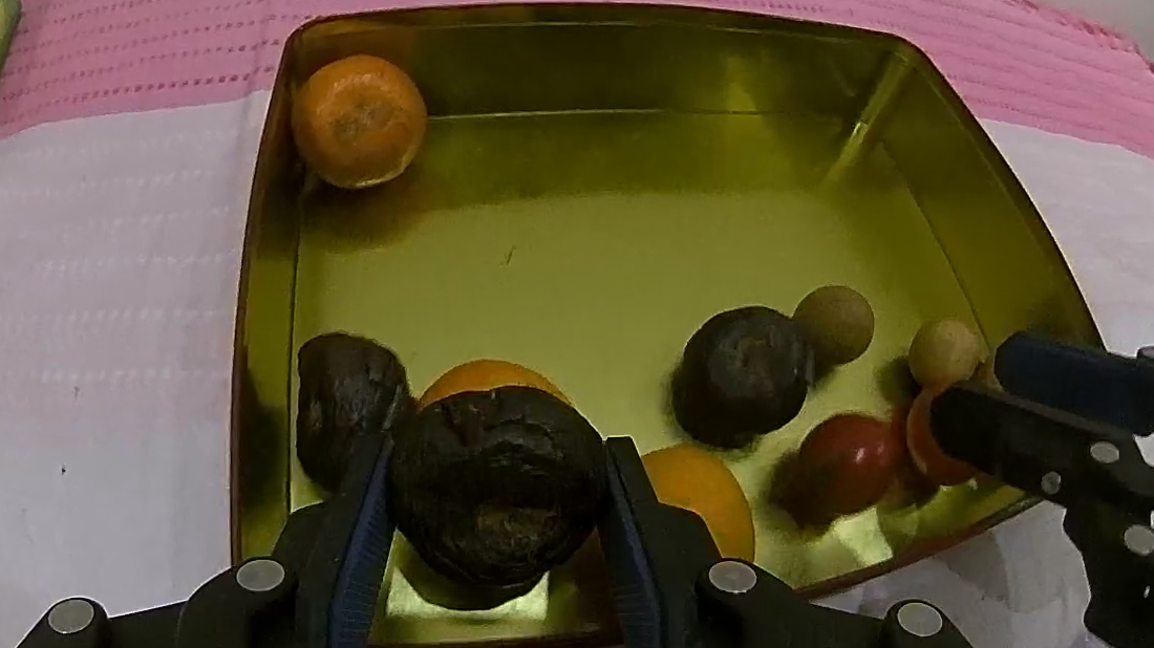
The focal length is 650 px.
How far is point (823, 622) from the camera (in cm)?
7.0
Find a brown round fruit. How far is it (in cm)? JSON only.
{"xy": [833, 323], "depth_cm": 17.0}
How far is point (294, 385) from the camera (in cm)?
16.7
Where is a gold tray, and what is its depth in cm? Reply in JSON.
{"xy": [890, 162], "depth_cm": 23.4}
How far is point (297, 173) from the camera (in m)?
0.194
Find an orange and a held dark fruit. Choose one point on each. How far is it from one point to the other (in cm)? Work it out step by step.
Orange: pixel (359, 122), depth ~ 18.5 cm
Held dark fruit: pixel (495, 494), depth ~ 10.4 cm
Offset in the image plane ~ 9.2 cm
Depth offset = 18.5 - 10.4 = 8.1 cm
Total distance = sqrt(offset in the image plane**2 + depth offset**2) = sqrt(9.2**2 + 8.1**2) = 12.3 cm
